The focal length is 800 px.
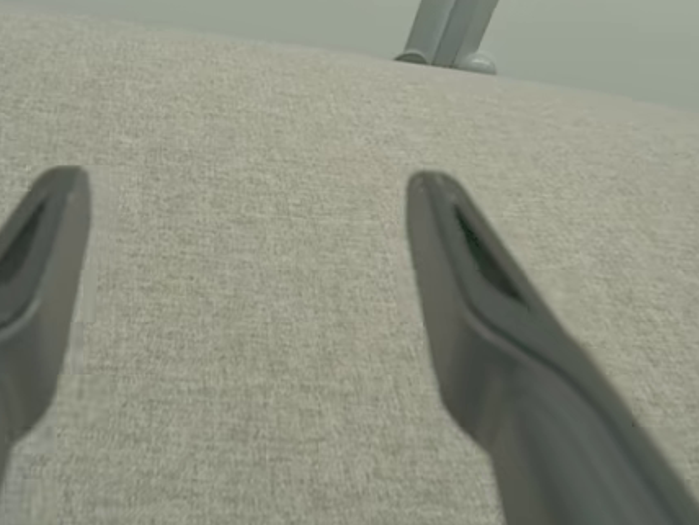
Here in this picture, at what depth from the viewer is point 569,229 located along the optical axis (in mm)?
315

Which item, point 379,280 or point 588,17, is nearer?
point 379,280

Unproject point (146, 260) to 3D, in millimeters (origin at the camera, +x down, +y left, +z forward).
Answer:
(0, 61, 237)

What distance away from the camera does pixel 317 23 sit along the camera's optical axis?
70.0 centimetres

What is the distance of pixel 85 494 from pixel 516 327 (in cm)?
13.3

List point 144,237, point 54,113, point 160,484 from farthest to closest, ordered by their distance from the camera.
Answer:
point 54,113 > point 144,237 > point 160,484

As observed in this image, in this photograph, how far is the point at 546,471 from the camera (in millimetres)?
73

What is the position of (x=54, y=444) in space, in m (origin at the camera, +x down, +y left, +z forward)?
(0.043, 0.070, 0.187)

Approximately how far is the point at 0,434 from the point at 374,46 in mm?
688

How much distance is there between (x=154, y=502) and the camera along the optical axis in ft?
0.609

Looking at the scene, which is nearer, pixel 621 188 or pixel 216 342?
pixel 216 342

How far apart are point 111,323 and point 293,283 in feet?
0.194

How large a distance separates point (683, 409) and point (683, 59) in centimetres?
63.3

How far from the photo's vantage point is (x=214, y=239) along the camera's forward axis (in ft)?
0.835

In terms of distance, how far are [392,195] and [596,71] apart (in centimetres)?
56.4

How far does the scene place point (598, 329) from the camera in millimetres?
276

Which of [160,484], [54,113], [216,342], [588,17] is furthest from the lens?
[588,17]

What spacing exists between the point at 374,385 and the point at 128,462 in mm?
73

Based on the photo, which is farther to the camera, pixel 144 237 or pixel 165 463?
pixel 144 237

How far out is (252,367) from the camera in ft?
0.726

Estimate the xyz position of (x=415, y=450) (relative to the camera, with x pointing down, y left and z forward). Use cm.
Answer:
(4.8, -1.6, 21.9)

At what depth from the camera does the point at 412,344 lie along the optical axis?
0.246m

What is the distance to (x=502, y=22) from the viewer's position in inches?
29.21
